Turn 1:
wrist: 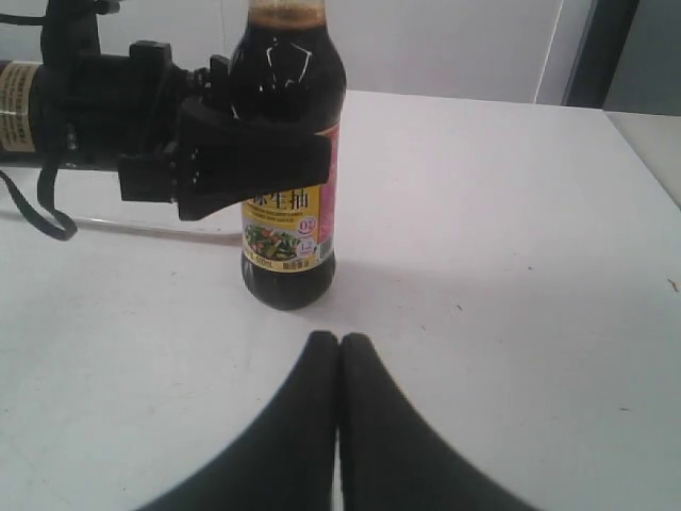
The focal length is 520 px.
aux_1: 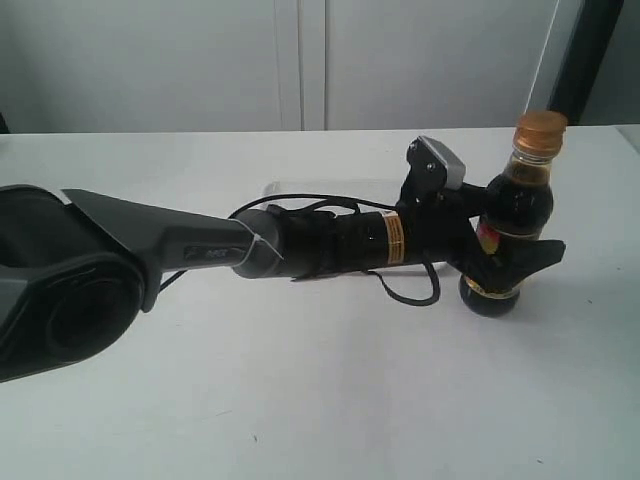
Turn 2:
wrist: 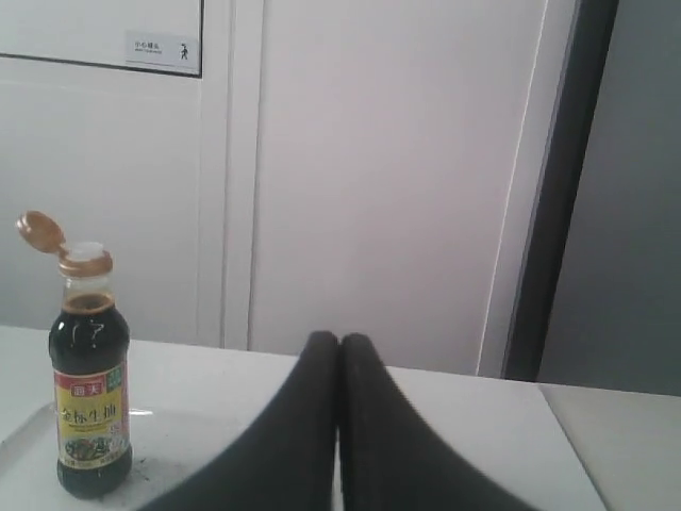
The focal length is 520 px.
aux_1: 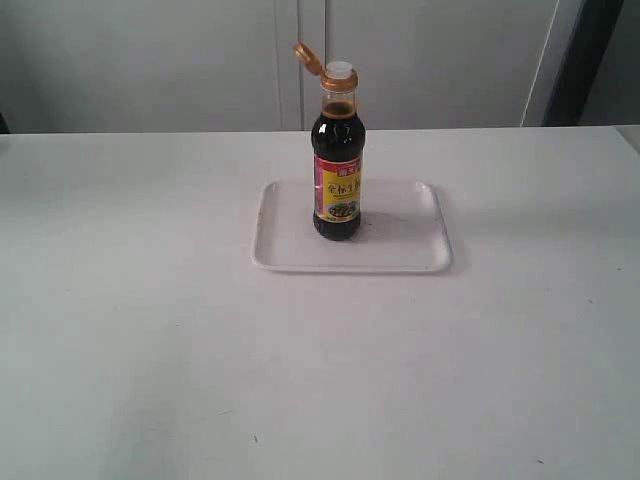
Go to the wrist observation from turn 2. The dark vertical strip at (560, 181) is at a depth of 1.067 m.
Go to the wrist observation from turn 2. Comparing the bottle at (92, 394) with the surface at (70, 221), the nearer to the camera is the bottle at (92, 394).
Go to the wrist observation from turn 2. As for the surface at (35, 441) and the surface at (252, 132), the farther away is the surface at (252, 132).
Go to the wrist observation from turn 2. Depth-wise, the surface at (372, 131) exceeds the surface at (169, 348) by 0.306 m.
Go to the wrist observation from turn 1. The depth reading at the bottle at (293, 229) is 0.303 m.
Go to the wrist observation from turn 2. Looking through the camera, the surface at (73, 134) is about 1.138 m away.
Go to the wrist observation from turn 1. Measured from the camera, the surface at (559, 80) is 1.081 m away.
